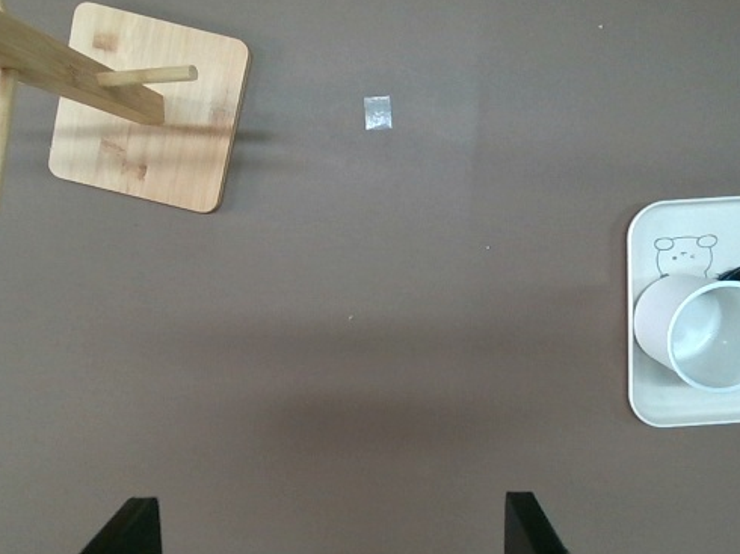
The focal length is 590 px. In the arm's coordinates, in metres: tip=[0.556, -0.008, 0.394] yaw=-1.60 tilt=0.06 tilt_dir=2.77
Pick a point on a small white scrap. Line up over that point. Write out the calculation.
Small white scrap: at (376, 106)
Going straight down, the gripper lands at: (371, 291)
Gap right in the image ≈ 0.008 m
Gap up in the image ≈ 0.171 m
Image right, in the arm's axes = (cos(yaw), sin(yaw)) = (cos(-1.60), sin(-1.60)) = (-0.029, -1.000)
Image up, in the arm's axes = (-sin(yaw), cos(yaw)) = (1.000, -0.029)
Move = gap right · image right + gap up · image up = 0.008 · (-0.029, -1.000) + 0.171 · (1.000, -0.029) = (0.171, -0.013) m
Target = tip + move = (0.556, -0.008) + (0.171, -0.013) = (0.727, -0.021) m
Distance to move = √(0.171² + (-0.013)²) = 0.171 m
Lined up to begin with (within 0.02 m)? 0.171 ≥ 0.02, so no
